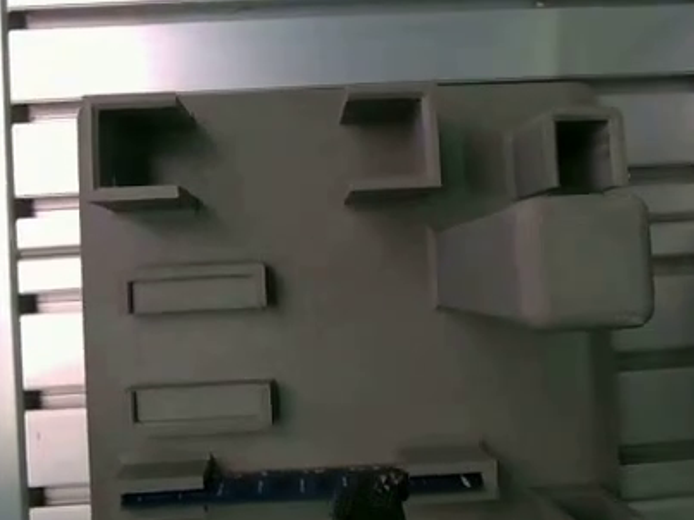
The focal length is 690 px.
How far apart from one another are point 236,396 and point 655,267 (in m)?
0.186

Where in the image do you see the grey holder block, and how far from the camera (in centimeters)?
[345, 341], 27.9 centimeters

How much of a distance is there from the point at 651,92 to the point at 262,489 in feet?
0.765

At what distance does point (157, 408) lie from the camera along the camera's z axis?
0.264 meters

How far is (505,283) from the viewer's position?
161mm

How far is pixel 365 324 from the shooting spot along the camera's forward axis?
279mm

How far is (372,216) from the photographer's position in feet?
0.919

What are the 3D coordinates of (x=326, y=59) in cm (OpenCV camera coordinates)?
(-0.9, -8.4, 28.6)

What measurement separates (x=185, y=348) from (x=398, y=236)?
98mm

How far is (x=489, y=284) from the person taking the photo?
0.180 metres

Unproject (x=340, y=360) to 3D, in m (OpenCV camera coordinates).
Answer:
(-0.003, 0.041, 0.278)

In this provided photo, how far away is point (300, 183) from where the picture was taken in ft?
0.912

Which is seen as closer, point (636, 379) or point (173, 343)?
point (173, 343)

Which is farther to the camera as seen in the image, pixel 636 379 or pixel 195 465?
pixel 636 379

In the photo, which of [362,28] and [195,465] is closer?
[195,465]

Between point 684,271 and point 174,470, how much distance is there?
22.8 centimetres

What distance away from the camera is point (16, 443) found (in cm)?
27.5

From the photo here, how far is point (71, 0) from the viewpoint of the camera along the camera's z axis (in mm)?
280
